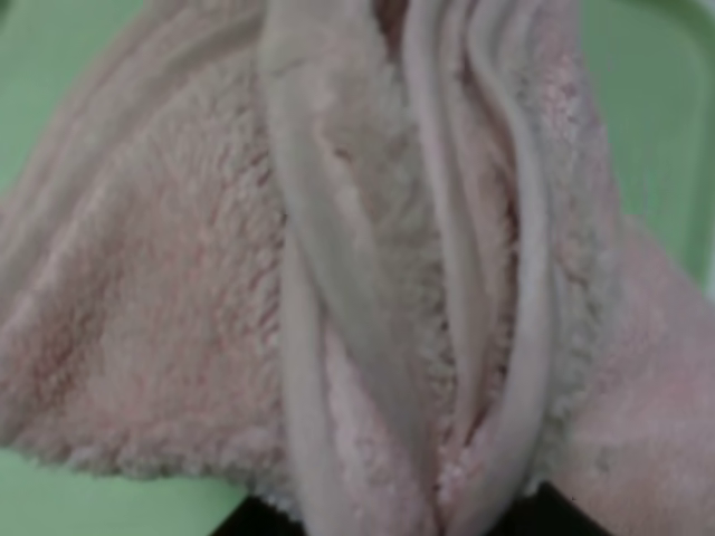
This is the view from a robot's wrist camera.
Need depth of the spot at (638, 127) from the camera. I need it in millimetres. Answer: about 273 mm
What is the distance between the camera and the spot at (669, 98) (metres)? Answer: about 0.280 m
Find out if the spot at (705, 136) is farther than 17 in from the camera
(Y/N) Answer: N
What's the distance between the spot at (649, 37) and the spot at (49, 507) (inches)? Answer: about 11.2 in
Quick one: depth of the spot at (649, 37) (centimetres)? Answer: about 28.9 cm
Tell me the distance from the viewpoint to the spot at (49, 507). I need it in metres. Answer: about 0.201 m
